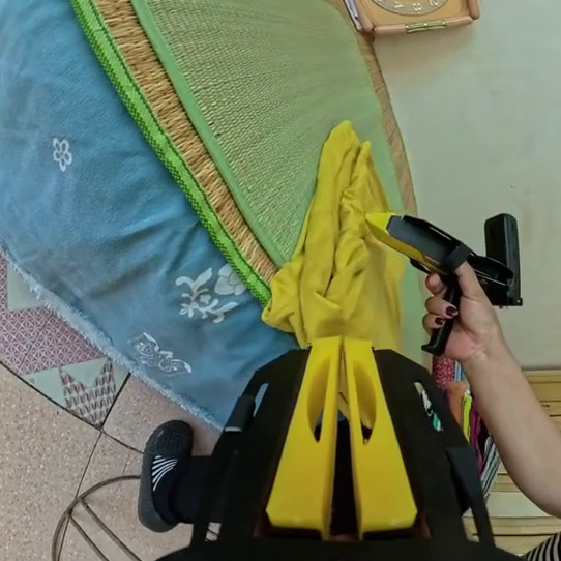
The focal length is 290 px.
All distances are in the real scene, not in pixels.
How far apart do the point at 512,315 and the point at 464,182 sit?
0.85 metres

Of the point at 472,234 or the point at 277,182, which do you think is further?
the point at 472,234

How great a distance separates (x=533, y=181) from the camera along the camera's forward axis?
0.85 m

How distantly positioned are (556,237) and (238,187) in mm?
1411

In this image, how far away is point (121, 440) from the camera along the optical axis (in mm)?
624

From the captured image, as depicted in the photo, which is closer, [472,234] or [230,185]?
[230,185]

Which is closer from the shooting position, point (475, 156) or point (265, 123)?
point (265, 123)

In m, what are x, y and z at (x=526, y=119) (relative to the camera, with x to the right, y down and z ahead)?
(0.812, -0.653, 0.734)

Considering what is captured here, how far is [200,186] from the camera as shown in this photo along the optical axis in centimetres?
21.2

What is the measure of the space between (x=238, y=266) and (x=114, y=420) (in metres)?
0.65

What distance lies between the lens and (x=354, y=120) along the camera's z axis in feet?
1.89

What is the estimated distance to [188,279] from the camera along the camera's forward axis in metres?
0.24

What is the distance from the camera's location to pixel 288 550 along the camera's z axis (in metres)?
0.04

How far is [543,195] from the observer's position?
856mm

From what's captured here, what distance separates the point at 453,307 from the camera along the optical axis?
0.818ft

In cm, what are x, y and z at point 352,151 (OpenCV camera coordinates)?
(11.0, -22.2, 46.8)

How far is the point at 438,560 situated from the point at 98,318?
416mm

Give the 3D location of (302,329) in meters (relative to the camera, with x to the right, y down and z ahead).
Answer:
(0.018, 0.040, 0.240)

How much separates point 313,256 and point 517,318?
1.66 meters

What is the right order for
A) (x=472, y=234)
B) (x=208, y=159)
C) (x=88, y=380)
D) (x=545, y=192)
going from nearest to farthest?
1. (x=208, y=159)
2. (x=88, y=380)
3. (x=545, y=192)
4. (x=472, y=234)

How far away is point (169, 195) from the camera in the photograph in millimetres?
207

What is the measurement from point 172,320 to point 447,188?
1.19 m

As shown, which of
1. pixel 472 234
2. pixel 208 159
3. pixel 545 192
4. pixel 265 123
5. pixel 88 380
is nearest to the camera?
pixel 208 159
